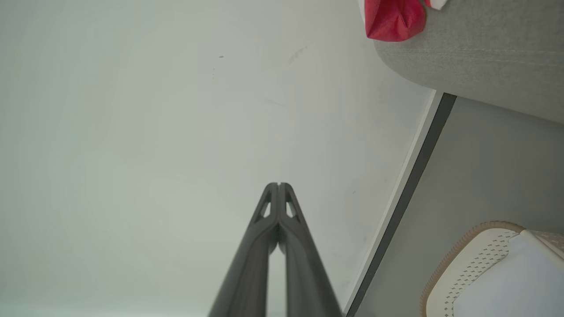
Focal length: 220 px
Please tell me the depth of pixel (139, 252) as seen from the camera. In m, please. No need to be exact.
I'd say 0.74 m.
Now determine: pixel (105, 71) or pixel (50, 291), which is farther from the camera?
That would be pixel (50, 291).
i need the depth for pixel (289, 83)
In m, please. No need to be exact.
It's 0.51 m away.
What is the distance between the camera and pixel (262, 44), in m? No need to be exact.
Around 0.46 m.
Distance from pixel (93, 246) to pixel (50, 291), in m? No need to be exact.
It's about 0.38 m.
